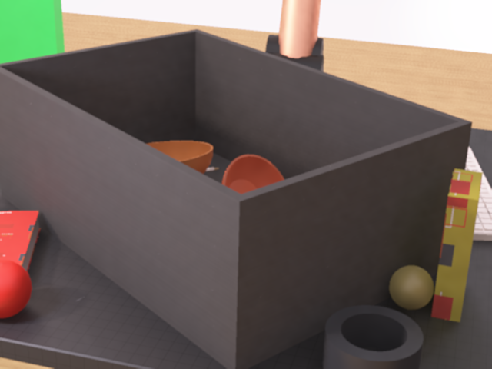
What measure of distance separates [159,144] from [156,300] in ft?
1.368

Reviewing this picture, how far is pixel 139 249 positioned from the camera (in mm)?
1058

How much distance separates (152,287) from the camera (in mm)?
1057

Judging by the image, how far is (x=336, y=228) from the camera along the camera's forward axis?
99.0cm

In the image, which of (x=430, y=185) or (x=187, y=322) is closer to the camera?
(x=187, y=322)

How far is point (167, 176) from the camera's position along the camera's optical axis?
3.161 ft

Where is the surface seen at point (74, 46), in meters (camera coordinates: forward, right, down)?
(5.350, -1.097, -0.881)

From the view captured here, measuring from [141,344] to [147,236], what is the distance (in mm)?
130

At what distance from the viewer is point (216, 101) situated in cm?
150.7

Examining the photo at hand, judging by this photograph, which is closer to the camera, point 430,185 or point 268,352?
point 268,352

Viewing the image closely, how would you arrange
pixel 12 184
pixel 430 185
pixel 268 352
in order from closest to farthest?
1. pixel 268 352
2. pixel 430 185
3. pixel 12 184

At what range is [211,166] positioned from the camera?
1.496 meters

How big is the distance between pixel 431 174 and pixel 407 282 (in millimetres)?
143

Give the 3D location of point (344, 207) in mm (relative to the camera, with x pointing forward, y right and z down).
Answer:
(987, 116, 27)

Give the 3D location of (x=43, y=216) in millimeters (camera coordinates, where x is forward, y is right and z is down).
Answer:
(1262, -305, 48)

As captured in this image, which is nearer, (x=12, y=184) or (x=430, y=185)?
(x=430, y=185)

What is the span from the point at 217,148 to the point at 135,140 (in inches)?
20.91

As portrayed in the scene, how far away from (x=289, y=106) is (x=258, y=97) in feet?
0.249

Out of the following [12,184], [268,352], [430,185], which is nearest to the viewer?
[268,352]

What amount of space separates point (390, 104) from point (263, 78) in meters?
0.273

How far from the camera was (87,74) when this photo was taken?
54.52 inches

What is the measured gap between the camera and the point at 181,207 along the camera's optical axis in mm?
958

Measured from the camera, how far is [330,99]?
1.281 meters
